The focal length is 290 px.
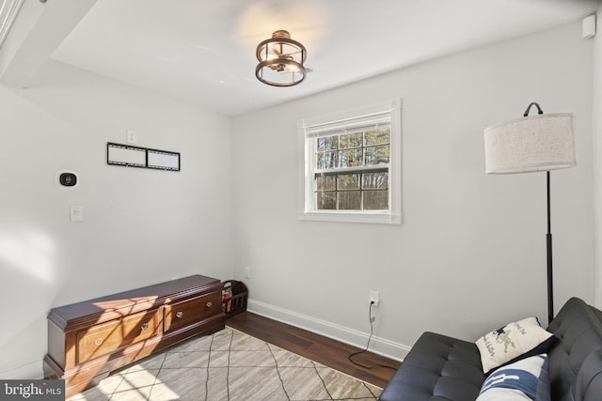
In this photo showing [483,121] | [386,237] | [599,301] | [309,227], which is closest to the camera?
[599,301]

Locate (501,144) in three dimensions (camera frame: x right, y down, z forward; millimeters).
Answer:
(986, -277, 1430)

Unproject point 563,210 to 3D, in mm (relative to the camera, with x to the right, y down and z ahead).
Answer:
(1651, 65, 1829)

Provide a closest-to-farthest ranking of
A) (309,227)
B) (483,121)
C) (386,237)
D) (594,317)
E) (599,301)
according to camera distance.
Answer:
1. (594,317)
2. (599,301)
3. (483,121)
4. (386,237)
5. (309,227)

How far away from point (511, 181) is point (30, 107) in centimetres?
354

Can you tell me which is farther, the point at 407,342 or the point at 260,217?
the point at 260,217

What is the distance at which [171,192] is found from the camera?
10.2 ft

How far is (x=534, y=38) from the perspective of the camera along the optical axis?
1917mm

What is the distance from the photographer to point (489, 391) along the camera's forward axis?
1114mm

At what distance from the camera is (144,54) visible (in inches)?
88.0

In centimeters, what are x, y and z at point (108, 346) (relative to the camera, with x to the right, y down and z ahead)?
(-144, 109, 218)

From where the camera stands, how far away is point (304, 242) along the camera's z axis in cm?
309

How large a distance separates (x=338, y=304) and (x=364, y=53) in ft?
7.29

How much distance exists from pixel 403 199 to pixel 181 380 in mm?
2233

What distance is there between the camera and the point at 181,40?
2039 millimetres

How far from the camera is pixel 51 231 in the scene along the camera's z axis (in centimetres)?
229

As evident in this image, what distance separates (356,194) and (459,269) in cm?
109

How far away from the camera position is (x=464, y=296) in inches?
85.7

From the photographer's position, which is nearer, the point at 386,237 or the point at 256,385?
the point at 256,385

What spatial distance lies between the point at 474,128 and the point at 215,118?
2.78 m

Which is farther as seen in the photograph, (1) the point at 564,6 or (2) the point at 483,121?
(2) the point at 483,121

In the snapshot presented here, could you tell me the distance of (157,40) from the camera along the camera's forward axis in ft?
6.70

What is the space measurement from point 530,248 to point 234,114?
323 centimetres
